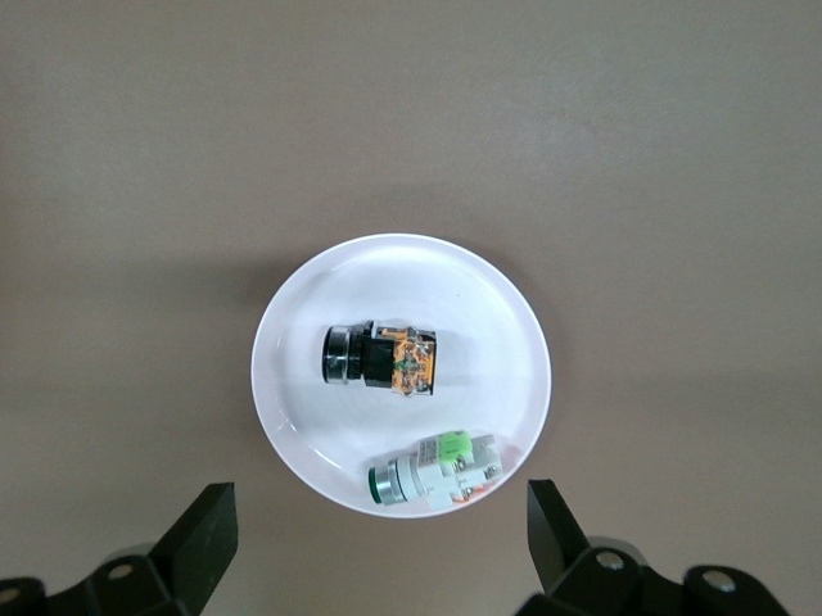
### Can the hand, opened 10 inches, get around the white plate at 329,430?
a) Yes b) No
a)

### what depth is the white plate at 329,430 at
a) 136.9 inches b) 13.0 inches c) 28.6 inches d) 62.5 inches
b)

